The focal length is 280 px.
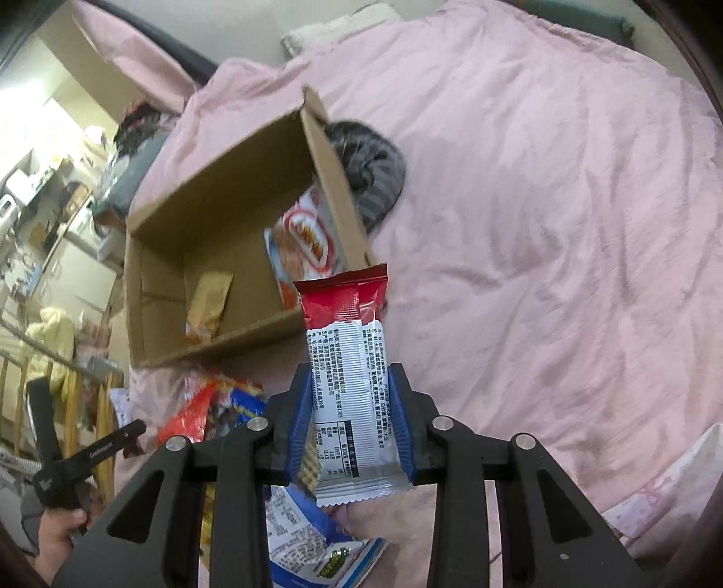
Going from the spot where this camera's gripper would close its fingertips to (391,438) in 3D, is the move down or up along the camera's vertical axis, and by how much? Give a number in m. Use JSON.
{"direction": "down", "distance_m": 0.018}

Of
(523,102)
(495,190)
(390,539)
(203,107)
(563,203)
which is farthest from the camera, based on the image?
(203,107)

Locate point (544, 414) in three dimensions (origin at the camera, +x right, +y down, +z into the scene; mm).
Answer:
(136, 79, 148)

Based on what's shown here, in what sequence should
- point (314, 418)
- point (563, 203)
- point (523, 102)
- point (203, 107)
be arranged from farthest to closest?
point (203, 107)
point (523, 102)
point (563, 203)
point (314, 418)

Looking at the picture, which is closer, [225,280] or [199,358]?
[199,358]

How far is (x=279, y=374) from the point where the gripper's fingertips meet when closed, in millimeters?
151

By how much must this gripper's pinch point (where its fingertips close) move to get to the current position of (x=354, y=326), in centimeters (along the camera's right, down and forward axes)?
(0.0, -2.6, -1.1)

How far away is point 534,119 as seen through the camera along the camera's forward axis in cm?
25.5

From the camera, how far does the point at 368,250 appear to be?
0.245 meters

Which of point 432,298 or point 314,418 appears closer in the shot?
point 314,418

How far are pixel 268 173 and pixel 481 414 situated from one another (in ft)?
1.015

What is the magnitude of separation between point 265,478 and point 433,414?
5.5cm

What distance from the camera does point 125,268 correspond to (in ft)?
0.878

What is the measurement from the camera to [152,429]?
0.962 feet

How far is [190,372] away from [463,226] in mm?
304

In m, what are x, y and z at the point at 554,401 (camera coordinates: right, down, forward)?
(0.143, 0.071, 0.147)

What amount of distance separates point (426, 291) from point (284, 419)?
0.606 feet

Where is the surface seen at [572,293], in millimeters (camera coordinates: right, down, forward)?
(172, -6, 166)

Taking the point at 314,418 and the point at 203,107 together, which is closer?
the point at 314,418

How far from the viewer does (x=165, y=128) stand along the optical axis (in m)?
0.666

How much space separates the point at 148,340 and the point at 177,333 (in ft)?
0.169

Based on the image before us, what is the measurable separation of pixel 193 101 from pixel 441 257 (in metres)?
0.934

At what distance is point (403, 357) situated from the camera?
21.9 centimetres

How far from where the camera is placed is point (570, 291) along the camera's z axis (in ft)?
0.548

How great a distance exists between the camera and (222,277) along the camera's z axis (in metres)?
0.328

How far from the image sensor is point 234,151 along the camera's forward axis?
232 mm

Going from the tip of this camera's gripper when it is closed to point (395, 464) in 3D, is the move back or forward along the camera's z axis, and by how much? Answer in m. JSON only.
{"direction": "back", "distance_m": 0.032}
